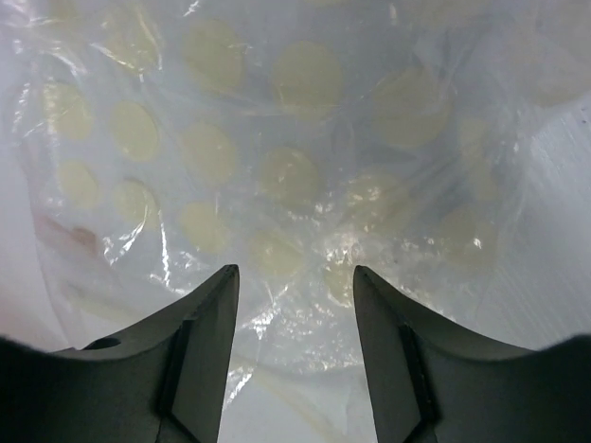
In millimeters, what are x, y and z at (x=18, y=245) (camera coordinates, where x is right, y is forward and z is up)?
(-195, 260, -17)

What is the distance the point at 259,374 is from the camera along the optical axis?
234mm

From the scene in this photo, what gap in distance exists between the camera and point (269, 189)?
0.563 ft

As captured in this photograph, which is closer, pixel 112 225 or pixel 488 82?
pixel 488 82

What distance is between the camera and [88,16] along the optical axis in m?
0.16

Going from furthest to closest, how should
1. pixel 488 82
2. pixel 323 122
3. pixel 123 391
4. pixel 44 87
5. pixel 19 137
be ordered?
pixel 19 137
pixel 44 87
pixel 323 122
pixel 488 82
pixel 123 391

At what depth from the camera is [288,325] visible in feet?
0.68

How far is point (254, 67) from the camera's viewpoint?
0.15 metres

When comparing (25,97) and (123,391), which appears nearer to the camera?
(123,391)

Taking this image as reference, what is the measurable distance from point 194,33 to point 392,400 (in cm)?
15.0

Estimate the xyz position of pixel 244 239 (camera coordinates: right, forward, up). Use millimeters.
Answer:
(-26, 190, -9)

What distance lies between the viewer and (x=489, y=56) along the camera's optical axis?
12.1 centimetres

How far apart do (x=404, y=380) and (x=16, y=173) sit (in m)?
0.25

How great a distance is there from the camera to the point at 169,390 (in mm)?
71

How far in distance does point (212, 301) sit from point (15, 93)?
0.18 m

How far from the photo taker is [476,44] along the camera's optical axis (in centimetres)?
12.1

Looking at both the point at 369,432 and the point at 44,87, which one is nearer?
the point at 44,87

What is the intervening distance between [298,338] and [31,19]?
206 millimetres

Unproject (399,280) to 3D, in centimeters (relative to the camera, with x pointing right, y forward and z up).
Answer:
(4.8, 17.0, -2.7)

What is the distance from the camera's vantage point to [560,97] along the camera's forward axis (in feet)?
0.39

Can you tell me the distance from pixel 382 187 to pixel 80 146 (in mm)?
160

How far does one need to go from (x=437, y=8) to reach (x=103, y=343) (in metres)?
0.14

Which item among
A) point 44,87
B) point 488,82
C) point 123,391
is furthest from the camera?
point 44,87
